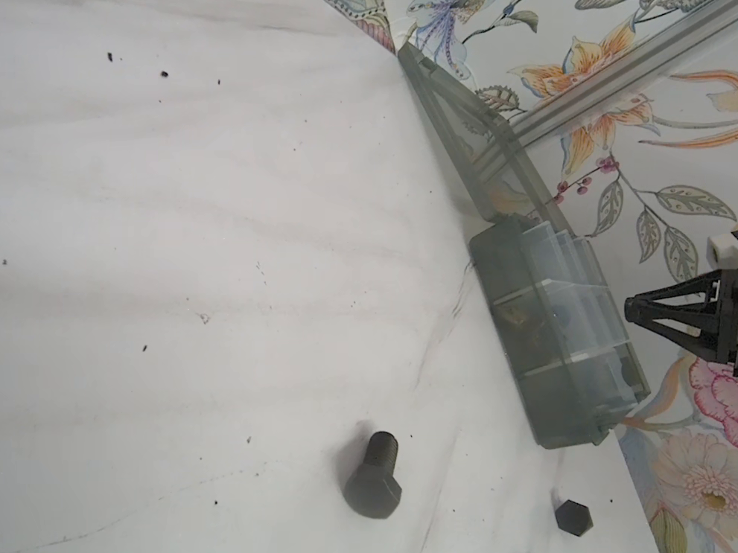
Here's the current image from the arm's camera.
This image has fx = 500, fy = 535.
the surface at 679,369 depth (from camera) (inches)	28.3
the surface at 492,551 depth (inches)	13.0
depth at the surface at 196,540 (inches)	6.6
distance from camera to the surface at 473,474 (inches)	13.7
